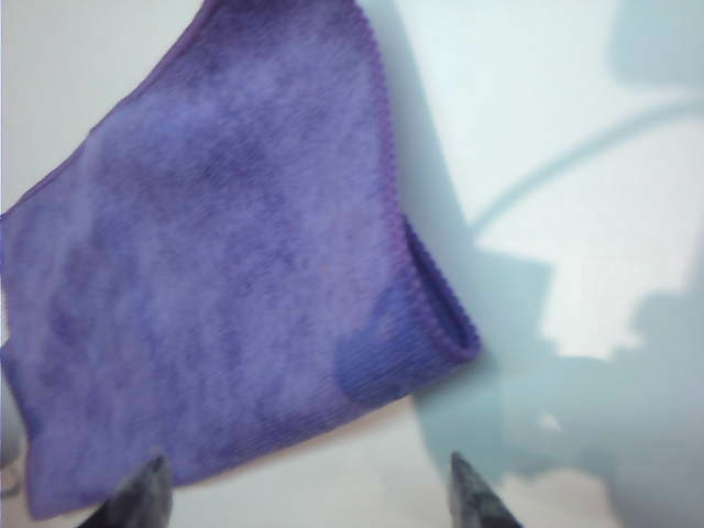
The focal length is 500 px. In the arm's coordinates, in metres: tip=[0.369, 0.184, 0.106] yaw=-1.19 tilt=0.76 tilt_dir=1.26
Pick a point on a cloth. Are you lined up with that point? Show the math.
Cloth: at (223, 286)
Spot straight below the gripper: (440, 385)
Gap right in the picture ≈ -0.093 m
Gap up in the picture ≈ 0.019 m
Picture right, in the arm's axes = (cos(yaw), sin(yaw)) = (cos(-1.19), sin(-1.19)) = (0.372, -0.928)
Picture up, in the arm's axes = (-sin(yaw), cos(yaw)) = (0.928, 0.372)
Move = gap right × picture right + gap up × picture up = -0.093 × (0.372, -0.928) + 0.019 × (0.928, 0.372) = (-0.017, 0.093) m
New position = tip + move = (0.369, 0.184) + (-0.017, 0.093) = (0.352, 0.277) m
Distance to move = √((-0.017)² + 0.093²) = 0.095 m
Lined up (within 0.02 m)? 0.095 ≥ 0.02, so no
